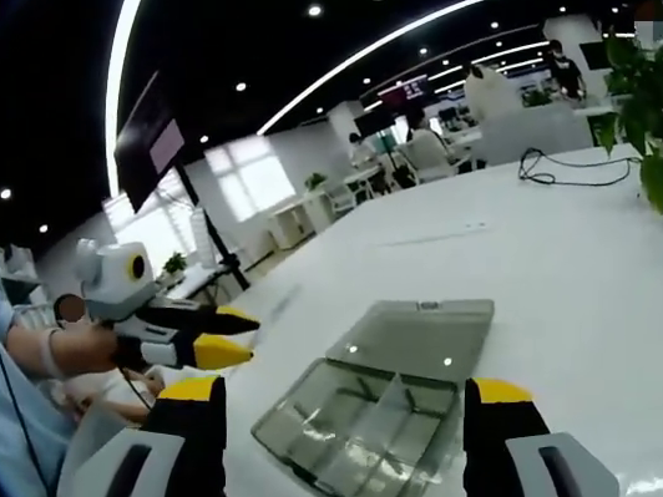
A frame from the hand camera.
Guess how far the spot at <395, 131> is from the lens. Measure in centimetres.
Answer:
Roughly 388.7 centimetres from the viewpoint.
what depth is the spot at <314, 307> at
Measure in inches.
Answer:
Maybe 20.2 inches.
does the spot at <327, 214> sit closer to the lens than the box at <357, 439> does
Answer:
nope
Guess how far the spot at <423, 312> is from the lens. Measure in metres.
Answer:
Roughly 0.298 metres.
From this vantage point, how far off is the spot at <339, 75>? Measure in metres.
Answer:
Its depth is about 4.244 metres.
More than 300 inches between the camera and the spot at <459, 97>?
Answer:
nope
